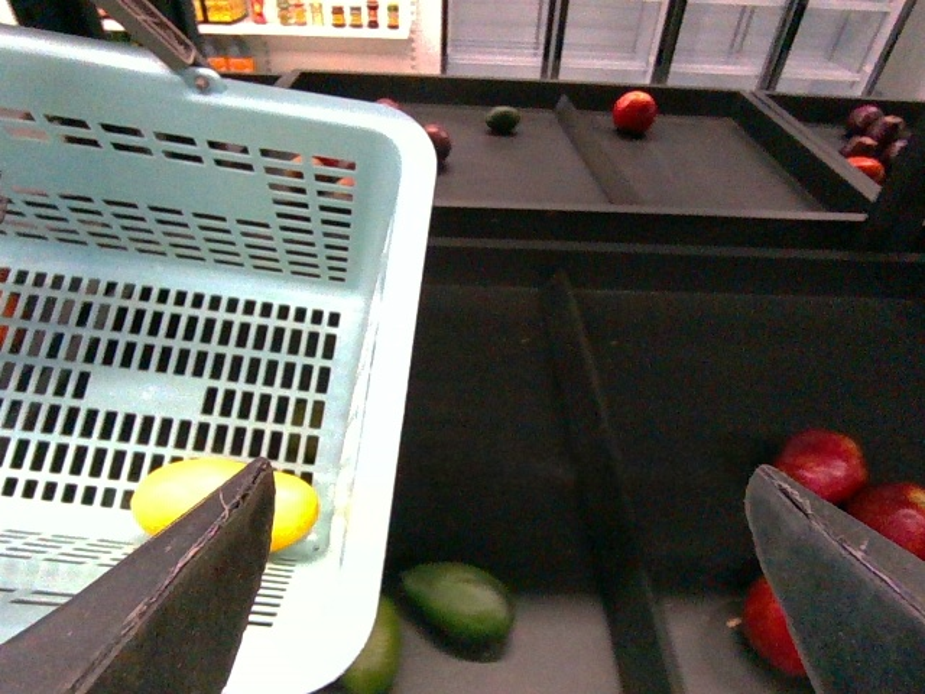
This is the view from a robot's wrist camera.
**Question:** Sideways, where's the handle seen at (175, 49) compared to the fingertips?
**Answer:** Left: 15.1 centimeters

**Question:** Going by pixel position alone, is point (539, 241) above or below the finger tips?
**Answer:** Above

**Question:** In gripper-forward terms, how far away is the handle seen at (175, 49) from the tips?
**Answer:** Approximately 24.2 centimeters

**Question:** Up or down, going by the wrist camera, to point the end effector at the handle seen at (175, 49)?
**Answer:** Up

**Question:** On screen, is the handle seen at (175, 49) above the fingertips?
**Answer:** Yes

